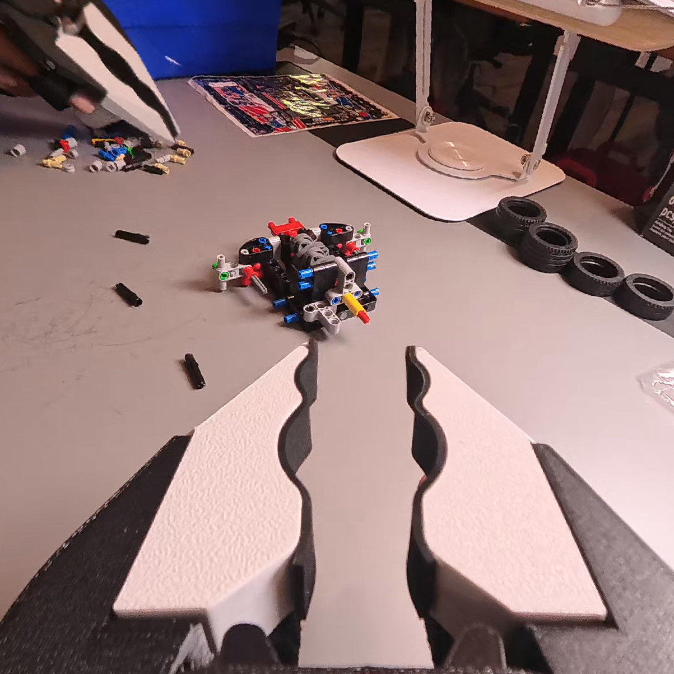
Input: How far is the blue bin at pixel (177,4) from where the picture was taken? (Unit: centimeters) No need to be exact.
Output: 55 centimeters.
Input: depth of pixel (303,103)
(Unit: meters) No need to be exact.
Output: 0.59 meters.
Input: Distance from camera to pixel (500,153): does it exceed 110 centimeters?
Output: No.
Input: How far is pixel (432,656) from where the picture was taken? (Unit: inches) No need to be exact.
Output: 6 inches.
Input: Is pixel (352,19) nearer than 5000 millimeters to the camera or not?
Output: Yes.
